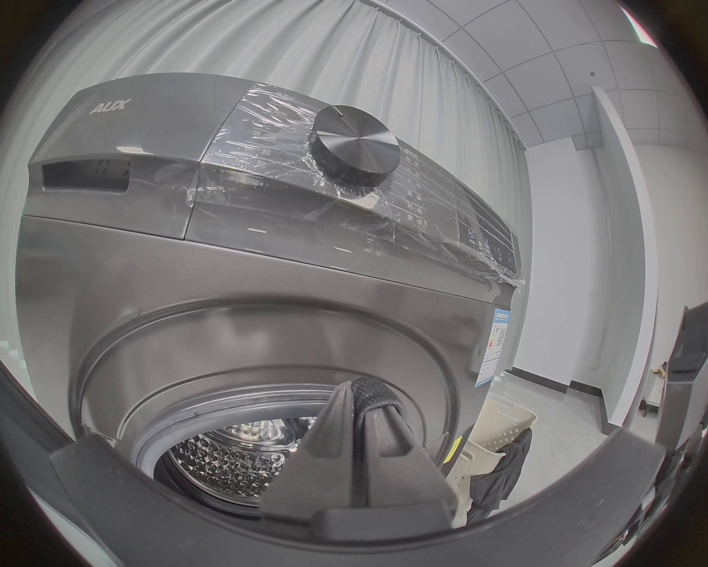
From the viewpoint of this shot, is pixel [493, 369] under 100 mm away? no
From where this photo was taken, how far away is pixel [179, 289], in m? 0.082 m
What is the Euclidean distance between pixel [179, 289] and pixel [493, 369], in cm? 37.7 cm
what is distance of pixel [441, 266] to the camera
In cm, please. 15.6 cm
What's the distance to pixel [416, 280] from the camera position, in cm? 14.5 cm
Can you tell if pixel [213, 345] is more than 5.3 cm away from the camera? yes
